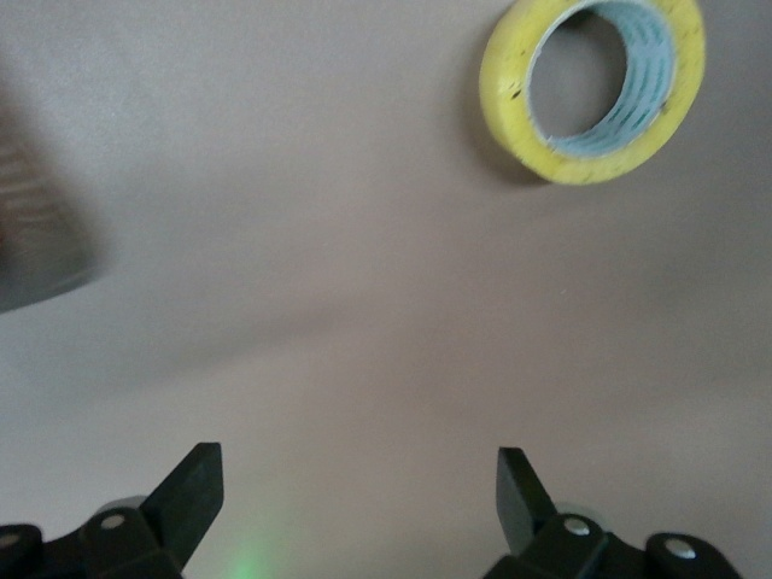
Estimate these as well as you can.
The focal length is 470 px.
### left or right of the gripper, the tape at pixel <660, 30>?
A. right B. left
A

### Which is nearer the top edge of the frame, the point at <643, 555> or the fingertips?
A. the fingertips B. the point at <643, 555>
A

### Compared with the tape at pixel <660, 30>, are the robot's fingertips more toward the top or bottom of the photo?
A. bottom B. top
A

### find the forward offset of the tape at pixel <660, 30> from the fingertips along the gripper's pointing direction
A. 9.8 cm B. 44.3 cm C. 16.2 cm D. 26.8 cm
A

